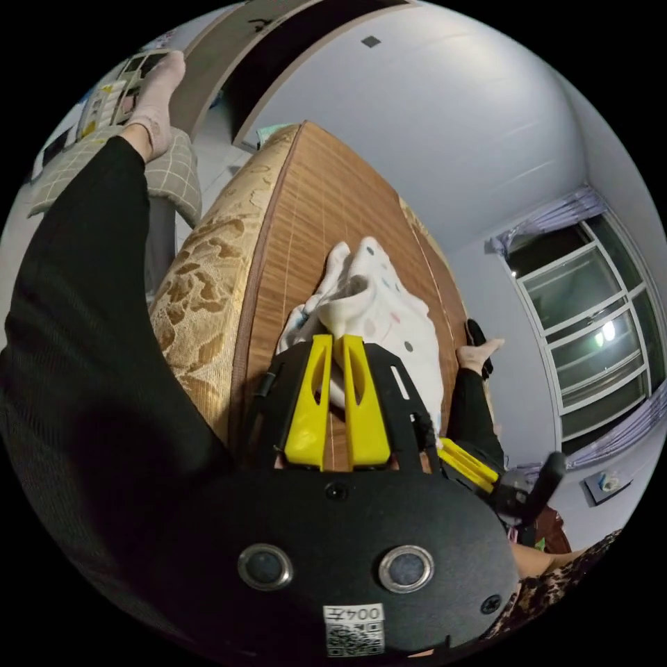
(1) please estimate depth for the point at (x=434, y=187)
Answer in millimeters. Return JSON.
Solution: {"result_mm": 1751}
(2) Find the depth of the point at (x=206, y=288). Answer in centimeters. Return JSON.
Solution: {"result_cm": 20.6}
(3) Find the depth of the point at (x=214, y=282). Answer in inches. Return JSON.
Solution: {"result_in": 8.4}
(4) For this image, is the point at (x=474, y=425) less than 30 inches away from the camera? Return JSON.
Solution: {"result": true}
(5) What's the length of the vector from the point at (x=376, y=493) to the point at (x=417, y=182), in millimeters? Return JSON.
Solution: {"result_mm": 2686}
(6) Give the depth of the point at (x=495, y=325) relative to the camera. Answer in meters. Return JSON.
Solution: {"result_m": 2.120}
